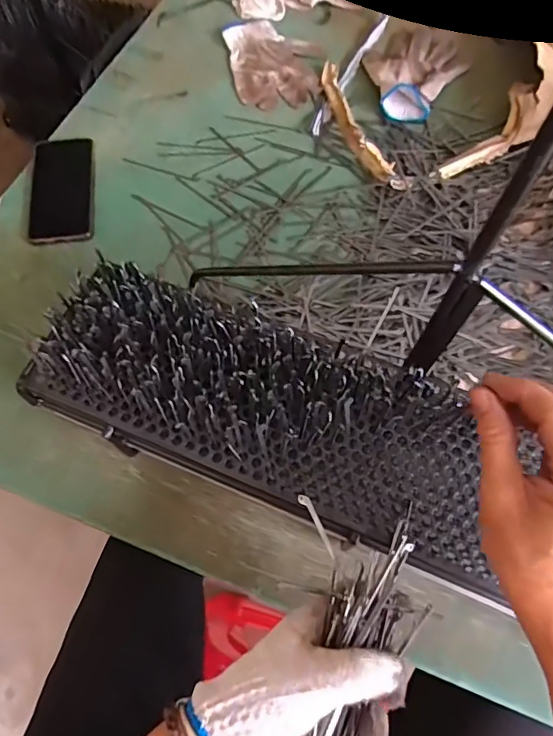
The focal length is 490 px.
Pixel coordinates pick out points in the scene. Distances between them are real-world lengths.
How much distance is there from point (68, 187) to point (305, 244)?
1.009 ft

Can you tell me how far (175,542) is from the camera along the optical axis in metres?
0.435

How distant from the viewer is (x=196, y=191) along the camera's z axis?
622 millimetres

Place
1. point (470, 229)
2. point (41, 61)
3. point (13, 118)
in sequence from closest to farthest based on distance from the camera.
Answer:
point (470, 229) → point (41, 61) → point (13, 118)

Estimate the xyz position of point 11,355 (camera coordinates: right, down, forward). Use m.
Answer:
(-0.283, -0.013, 0.525)

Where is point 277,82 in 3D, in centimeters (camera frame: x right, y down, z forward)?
(0.2, -41.1, 70.7)

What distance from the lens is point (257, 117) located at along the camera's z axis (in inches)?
26.92

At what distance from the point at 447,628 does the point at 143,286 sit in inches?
15.18

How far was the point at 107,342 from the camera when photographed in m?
0.405

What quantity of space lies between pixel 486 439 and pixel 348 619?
139mm

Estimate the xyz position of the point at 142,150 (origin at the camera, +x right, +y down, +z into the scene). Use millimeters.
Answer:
(-178, -291, 658)

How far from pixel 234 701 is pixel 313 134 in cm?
63.7

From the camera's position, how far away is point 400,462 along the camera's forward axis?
15.26 inches

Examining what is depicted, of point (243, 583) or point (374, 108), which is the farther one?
point (374, 108)

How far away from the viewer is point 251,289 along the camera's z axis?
0.560m

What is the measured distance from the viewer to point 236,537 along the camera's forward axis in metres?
0.442

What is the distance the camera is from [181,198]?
2.020 feet

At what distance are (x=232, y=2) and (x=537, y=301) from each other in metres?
0.667

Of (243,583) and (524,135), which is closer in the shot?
(243,583)

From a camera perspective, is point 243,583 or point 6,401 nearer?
point 243,583

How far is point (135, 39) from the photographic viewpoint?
2.469 feet

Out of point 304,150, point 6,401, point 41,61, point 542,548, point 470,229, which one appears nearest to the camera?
point 542,548

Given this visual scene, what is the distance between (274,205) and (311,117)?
0.543 ft
